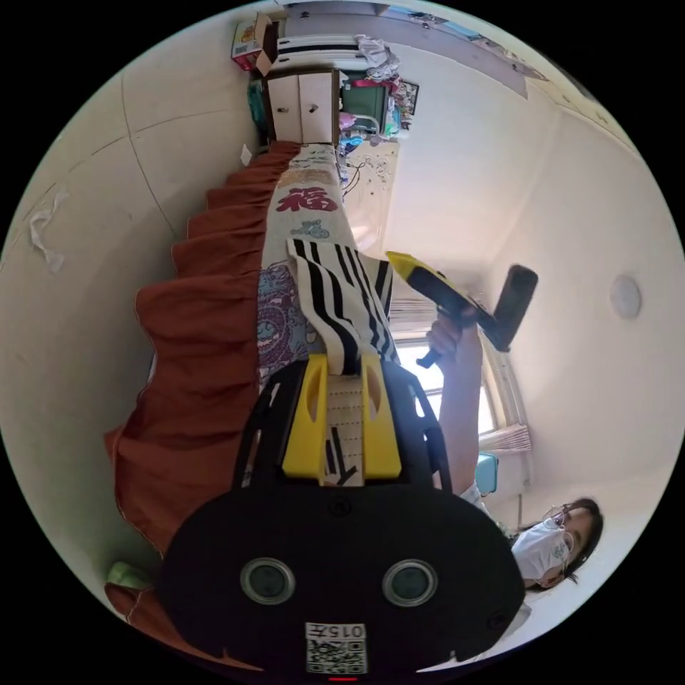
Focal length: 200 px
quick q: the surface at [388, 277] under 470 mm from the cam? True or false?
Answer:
true
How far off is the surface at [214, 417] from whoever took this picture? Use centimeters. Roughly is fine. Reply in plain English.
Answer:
The z-distance from the camera to the surface at [214, 417] is 20 cm.
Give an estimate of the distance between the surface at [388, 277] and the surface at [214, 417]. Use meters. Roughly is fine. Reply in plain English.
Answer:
The straight-line distance between the surface at [388, 277] and the surface at [214, 417] is 0.34 m.
